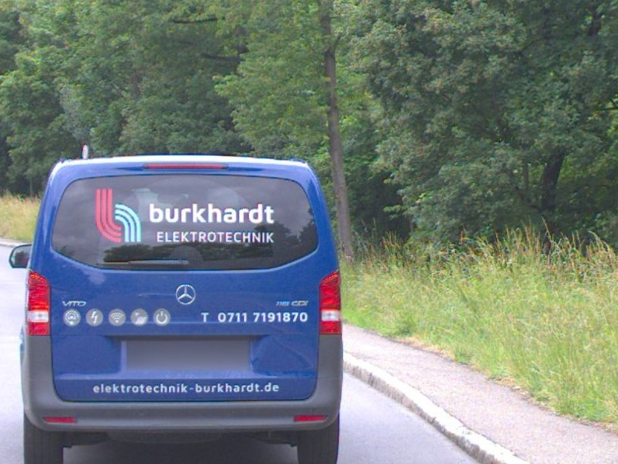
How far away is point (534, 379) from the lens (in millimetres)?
22866

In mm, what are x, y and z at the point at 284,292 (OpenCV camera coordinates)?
(-135, 330, 14518)

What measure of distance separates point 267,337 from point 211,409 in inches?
19.6

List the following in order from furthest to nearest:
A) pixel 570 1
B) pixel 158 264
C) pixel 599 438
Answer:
pixel 570 1 → pixel 599 438 → pixel 158 264

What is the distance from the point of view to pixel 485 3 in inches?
1598

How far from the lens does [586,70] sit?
40652 millimetres

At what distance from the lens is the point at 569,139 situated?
40.3 meters

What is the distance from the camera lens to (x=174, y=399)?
14.5 meters

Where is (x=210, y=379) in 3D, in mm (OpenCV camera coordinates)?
(-536, 794, 14482)

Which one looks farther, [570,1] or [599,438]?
[570,1]

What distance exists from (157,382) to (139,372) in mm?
113

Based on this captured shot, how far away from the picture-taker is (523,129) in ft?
140

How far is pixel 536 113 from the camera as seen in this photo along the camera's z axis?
40.3m

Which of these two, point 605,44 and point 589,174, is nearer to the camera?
point 605,44

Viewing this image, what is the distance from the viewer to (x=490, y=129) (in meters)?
45.6

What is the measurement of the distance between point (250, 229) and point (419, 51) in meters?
27.0

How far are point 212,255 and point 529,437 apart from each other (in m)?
3.42

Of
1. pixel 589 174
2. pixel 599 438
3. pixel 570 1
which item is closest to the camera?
pixel 599 438

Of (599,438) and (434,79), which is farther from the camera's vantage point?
(434,79)

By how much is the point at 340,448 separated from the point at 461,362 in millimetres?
10227

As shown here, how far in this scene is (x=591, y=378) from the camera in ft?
67.5

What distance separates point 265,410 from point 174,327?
2.20ft

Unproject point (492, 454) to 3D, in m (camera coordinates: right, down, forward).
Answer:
(1.15, 1.39, 16.64)
